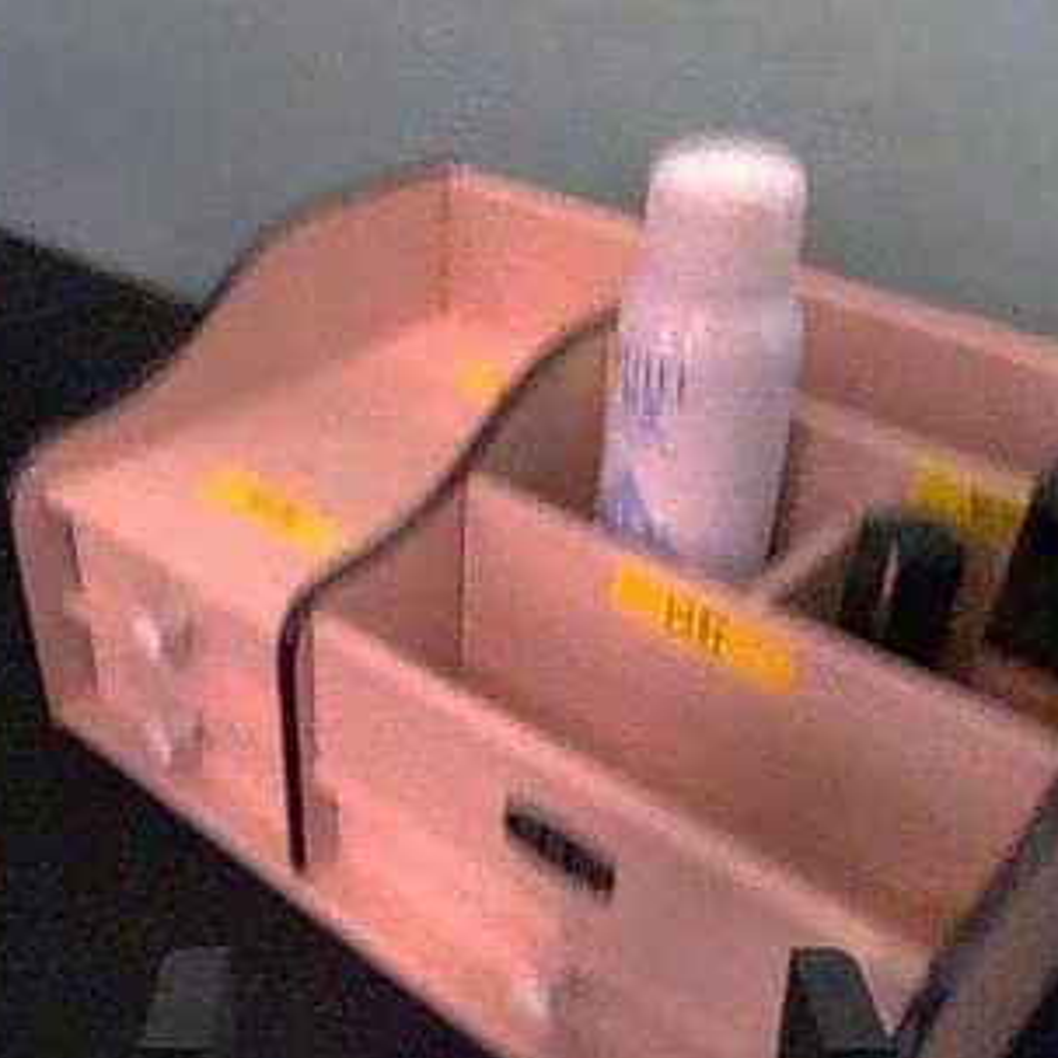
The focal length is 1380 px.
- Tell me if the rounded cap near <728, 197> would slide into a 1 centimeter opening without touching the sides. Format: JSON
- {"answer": false}
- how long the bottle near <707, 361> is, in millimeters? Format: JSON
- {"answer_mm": 101}
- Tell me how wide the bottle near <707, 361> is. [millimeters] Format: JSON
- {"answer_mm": 43}
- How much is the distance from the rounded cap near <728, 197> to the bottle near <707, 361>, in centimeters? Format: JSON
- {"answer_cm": 3.7}
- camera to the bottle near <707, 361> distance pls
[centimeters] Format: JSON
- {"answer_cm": 31.2}
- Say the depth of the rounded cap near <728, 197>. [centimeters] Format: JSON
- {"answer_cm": 29.5}
